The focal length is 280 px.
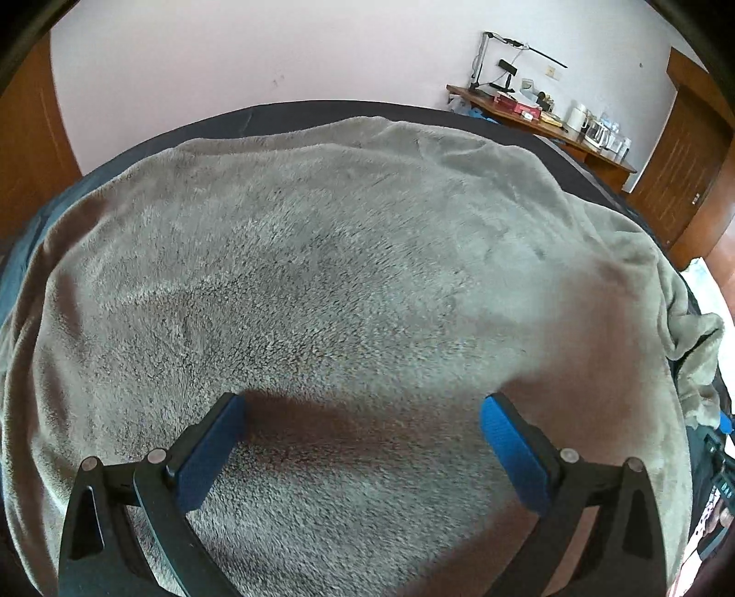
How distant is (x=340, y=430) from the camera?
0.102 meters

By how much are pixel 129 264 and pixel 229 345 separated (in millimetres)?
109

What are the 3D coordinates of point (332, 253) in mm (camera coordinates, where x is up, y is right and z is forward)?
(31, -17, 151)

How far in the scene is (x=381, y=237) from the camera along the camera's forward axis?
0.527 feet

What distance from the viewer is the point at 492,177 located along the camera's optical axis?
0.691 ft

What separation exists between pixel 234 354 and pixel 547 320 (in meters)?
0.167

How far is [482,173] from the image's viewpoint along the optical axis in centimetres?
21.4

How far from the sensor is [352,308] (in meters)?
0.133

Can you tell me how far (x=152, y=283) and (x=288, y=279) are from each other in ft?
0.284

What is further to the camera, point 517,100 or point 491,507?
point 517,100

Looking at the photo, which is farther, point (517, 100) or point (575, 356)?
point (517, 100)

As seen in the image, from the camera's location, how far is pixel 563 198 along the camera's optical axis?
19.3 cm

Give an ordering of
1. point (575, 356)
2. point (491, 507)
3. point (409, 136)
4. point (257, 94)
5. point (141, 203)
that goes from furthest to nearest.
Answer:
point (257, 94)
point (409, 136)
point (141, 203)
point (575, 356)
point (491, 507)

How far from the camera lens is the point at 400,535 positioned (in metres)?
0.081

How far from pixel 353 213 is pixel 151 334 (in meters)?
0.139

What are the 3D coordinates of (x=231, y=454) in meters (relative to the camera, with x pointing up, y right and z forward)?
(-0.057, -0.052, 0.091)

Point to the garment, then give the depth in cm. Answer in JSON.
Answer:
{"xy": [345, 276], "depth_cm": 14.3}

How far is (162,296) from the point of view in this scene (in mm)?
127
